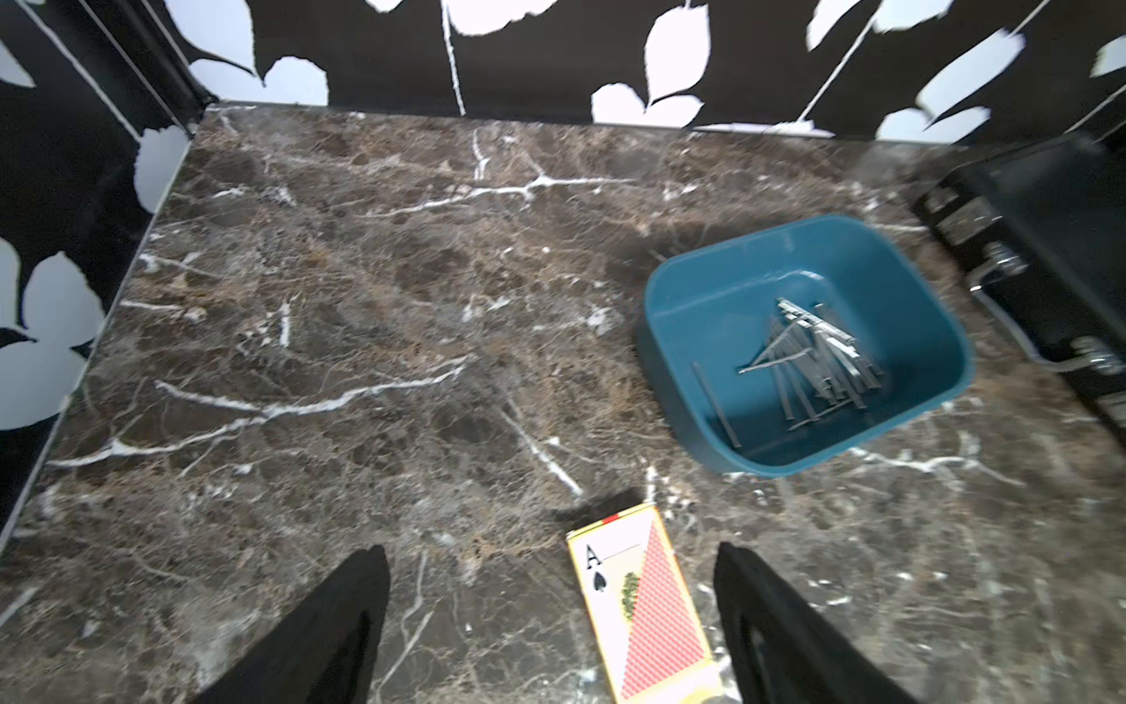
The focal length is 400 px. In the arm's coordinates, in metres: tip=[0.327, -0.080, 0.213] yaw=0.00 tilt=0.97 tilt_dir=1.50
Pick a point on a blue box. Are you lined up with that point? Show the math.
Blue box: pixel (654, 365)
Going straight down, the gripper lands at: (524, 568)
Gap right in the image ≈ 0.094 m
Gap up in the image ≈ 0.126 m
Image right, in the arm's axes = (cos(yaw), sin(yaw)) = (cos(0.00), sin(0.00)) = (1.000, 0.000)
Image up, in the arm's axes = (-sin(yaw), cos(yaw)) = (0.000, 1.000)
Move = gap right × image right + gap up × image up = 0.094 × (1.000, 0.000) + 0.126 × (0.000, 1.000) = (0.094, 0.126) m
Target = tip + move = (0.327, -0.080) + (0.094, 0.126) = (0.421, 0.046) m
Length of the move = √(0.094² + 0.126²) = 0.157 m
Lined up (within 0.02 m)? 0.157 ≥ 0.02, so no
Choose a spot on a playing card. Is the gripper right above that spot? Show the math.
Playing card: pixel (640, 603)
Going straight down, the gripper lands at: (524, 568)
Gap right in the image ≈ 0.073 m
Gap up in the image ≈ -0.019 m
Image right, in the arm's axes = (cos(yaw), sin(yaw)) = (cos(0.00), sin(0.00)) = (1.000, 0.000)
Image up, in the arm's axes = (-sin(yaw), cos(yaw)) = (0.000, 1.000)
Move = gap right × image right + gap up × image up = 0.073 × (1.000, 0.000) + (-0.019) × (0.000, 1.000) = (0.073, -0.019) m
Target = tip + move = (0.327, -0.080) + (0.073, -0.019) = (0.400, -0.099) m
Length of the move = √(0.073² + (-0.019)²) = 0.075 m
Lined up (within 0.02 m)? 0.075 ≥ 0.02, so no
